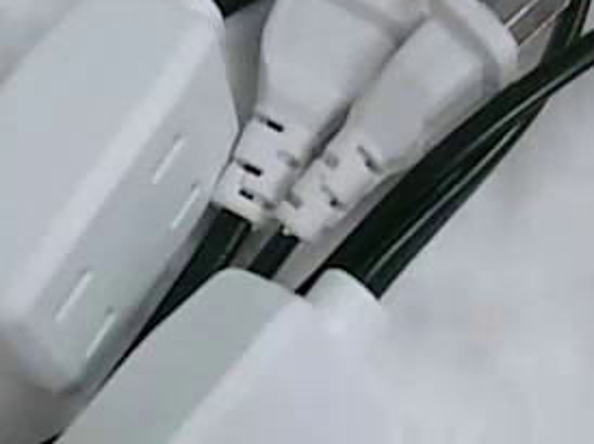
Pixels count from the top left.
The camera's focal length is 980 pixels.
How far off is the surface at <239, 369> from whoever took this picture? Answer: 10.9 cm.
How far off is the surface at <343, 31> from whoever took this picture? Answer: 14.0 cm.
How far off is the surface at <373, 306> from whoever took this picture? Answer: 12.1 cm.
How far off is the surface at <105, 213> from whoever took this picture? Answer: 11.7 cm.
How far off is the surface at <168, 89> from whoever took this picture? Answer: 12.1 cm.
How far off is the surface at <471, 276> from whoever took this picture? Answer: 14.1 cm.
